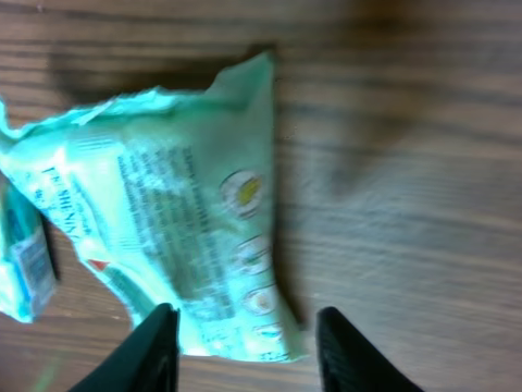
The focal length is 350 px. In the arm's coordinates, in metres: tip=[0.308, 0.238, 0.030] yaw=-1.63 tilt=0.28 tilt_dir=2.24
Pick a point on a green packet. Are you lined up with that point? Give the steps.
Green packet: at (143, 169)
Going straight down, the gripper lands at: (266, 290)
Gap right in the picture ≈ -0.028 m
Gap up in the picture ≈ 0.041 m
Picture right, in the arm's axes = (cos(yaw), sin(yaw)) = (cos(-1.63), sin(-1.63)) = (-0.059, -0.998)
Picture up, in the arm's axes = (-sin(yaw), cos(yaw)) = (0.998, -0.059)
Move = gap right * picture right + gap up * picture up = -0.028 * (-0.059, -0.998) + 0.041 * (0.998, -0.059) = (0.043, 0.026) m
Target = tip + move = (0.308, 0.238) + (0.043, 0.026) = (0.351, 0.264) m
Distance to move = sqrt(0.043^2 + 0.026^2) = 0.050 m
Lined up (within 0.02 m)? 0.050 >= 0.02, so no
